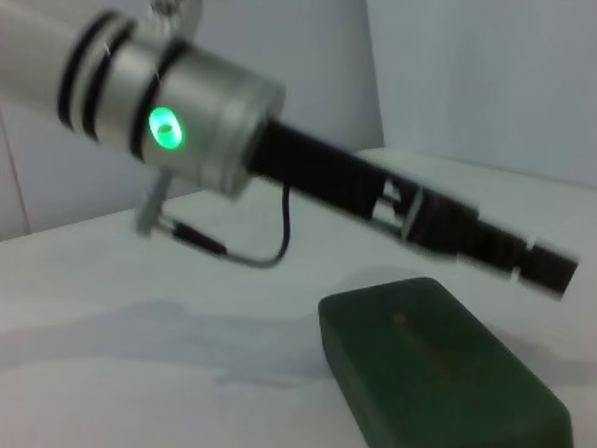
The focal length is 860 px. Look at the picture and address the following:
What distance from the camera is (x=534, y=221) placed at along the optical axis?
59.4cm

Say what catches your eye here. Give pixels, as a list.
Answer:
- thin cable [287,225]

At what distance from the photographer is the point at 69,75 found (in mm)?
314

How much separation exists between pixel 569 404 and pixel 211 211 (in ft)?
1.408

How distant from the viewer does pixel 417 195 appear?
0.320 meters

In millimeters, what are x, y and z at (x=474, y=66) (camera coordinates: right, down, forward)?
(145, -130, 712)

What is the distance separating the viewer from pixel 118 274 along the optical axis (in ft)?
2.021

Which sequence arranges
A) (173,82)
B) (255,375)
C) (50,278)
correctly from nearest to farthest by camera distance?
(173,82) < (255,375) < (50,278)

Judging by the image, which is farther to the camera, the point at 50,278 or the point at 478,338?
the point at 50,278

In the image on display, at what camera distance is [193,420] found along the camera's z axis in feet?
1.340

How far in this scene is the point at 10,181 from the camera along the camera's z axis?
726 mm

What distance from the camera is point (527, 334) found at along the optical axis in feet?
1.433

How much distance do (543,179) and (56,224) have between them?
0.409m

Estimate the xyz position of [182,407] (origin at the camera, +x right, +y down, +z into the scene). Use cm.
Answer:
(-5.6, 8.9, 42.2)

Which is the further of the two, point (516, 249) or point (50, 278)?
point (50, 278)

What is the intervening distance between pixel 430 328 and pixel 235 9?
1.604ft

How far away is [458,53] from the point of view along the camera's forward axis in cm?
72.5

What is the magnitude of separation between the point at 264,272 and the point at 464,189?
0.200m
